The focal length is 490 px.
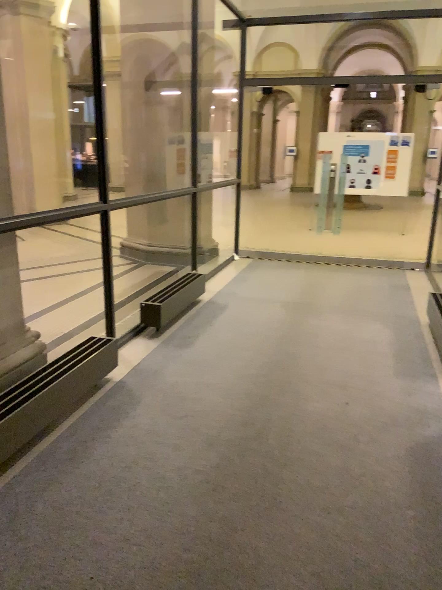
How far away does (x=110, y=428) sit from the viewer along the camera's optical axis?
2.79 metres

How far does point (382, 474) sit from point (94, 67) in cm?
306

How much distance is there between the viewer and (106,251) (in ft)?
11.9

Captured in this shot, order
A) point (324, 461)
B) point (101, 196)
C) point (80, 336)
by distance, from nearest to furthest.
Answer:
1. point (324, 461)
2. point (101, 196)
3. point (80, 336)

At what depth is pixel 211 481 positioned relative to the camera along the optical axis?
92.6 inches

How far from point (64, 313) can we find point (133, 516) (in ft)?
9.52

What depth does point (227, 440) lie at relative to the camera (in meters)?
2.70

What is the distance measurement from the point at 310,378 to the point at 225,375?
0.60 meters

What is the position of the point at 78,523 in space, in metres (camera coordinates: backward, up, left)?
(-2.07, -1.00, 0.60)

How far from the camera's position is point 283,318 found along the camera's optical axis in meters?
4.64

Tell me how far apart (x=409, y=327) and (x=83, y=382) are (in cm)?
296

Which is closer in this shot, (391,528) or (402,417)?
(391,528)

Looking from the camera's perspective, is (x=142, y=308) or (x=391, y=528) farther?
(x=142, y=308)

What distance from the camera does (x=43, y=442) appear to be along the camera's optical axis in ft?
8.60

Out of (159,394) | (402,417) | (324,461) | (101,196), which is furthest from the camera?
(101,196)

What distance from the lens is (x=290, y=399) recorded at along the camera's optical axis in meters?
3.16

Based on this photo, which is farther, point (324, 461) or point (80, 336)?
point (80, 336)

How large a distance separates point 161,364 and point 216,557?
1848 millimetres

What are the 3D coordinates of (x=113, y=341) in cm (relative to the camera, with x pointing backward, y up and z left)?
(-343, -37, 75)

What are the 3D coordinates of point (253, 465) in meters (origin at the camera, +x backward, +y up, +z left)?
(-2.48, -0.90, -0.17)

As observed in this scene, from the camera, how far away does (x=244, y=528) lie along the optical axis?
2.06 meters

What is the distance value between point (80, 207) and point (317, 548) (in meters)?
2.48

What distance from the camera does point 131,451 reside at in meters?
2.58
